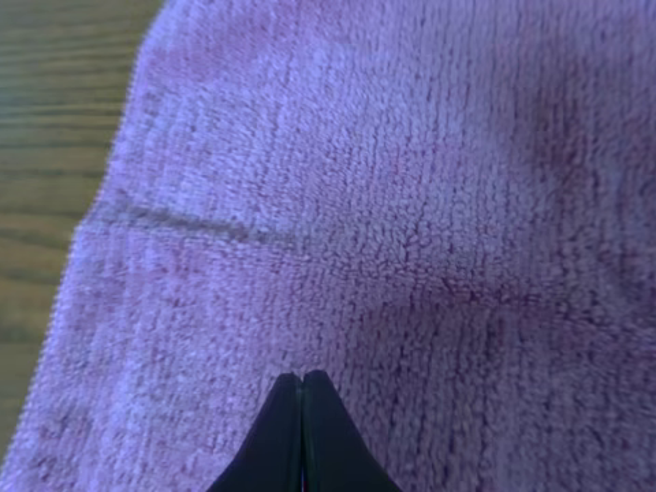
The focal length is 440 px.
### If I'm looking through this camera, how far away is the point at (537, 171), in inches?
5.3 in.

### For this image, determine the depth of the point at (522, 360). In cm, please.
Approximately 12.2 cm.

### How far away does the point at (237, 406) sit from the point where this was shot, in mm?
That's 128 mm.

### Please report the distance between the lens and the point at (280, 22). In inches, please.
6.4 in.

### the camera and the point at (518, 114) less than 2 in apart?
No

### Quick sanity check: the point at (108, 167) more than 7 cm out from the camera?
Yes

